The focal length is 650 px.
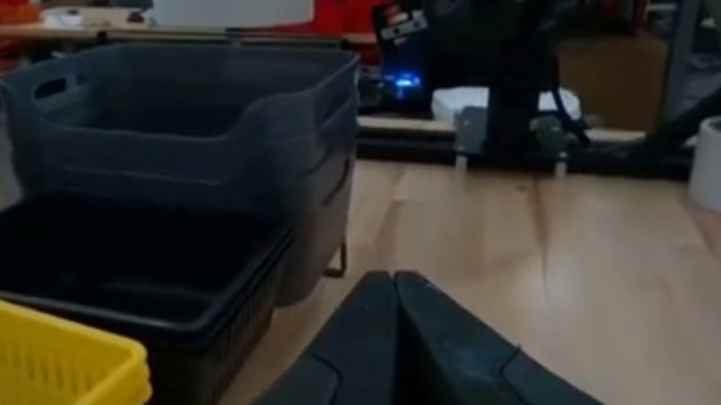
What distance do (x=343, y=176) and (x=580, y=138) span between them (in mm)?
427

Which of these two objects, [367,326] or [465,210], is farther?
[465,210]

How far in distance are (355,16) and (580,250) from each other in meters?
1.969

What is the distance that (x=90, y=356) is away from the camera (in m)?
0.223

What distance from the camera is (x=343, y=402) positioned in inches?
2.50

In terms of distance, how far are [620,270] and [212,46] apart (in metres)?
0.358

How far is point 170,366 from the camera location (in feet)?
0.810

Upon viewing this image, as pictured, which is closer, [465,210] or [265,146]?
[265,146]

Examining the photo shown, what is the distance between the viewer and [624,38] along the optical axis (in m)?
2.483

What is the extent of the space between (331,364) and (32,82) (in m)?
0.386

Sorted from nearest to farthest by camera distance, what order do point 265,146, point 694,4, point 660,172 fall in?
1. point 265,146
2. point 660,172
3. point 694,4

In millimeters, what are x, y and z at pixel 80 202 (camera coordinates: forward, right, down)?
(361, -159, 0)

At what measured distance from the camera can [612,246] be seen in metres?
0.558

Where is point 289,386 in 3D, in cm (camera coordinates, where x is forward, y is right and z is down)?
(6.7, -0.7, 1.9)

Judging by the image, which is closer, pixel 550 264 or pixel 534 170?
pixel 550 264

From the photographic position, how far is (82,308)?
249mm

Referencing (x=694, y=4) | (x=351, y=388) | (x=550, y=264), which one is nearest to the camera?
(x=351, y=388)

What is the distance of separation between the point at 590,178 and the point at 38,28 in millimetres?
2407

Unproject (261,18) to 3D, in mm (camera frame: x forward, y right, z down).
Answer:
(606, -94, -174)

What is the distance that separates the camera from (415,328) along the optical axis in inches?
3.35

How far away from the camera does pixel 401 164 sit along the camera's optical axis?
29.87 inches

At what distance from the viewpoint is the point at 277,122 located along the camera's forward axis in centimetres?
33.4
